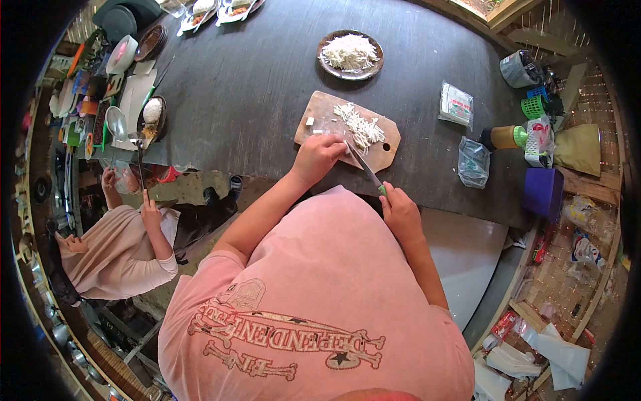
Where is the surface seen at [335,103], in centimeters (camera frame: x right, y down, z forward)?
(3.4, -28.5, 50.5)

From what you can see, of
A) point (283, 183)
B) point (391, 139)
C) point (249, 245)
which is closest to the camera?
point (249, 245)

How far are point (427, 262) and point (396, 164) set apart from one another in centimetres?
28.2

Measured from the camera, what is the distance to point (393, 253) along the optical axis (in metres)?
0.342

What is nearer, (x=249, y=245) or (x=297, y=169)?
(x=249, y=245)

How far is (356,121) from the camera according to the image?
0.510m

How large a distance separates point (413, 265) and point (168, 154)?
83.6 centimetres

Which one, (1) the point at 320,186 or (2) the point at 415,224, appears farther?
(1) the point at 320,186

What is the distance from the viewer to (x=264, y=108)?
0.524 meters

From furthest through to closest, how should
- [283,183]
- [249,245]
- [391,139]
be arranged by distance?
[391,139] > [283,183] > [249,245]

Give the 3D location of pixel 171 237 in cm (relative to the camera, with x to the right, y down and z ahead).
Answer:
(-66.4, 12.7, 70.8)

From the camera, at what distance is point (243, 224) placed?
43.1cm

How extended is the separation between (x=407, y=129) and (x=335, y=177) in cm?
26.0

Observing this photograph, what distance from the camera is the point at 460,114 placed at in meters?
0.473

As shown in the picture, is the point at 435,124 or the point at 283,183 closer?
the point at 283,183

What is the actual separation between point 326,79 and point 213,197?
1438 mm

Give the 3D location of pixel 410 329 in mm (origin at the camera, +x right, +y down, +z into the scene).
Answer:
(114, 159, 218)

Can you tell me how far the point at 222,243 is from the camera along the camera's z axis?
409 millimetres

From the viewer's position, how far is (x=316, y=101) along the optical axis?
500 millimetres

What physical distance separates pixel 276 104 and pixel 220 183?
128.8cm

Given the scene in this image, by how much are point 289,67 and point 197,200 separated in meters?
1.502

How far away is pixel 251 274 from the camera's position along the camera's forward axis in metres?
0.260

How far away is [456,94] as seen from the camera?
463 mm
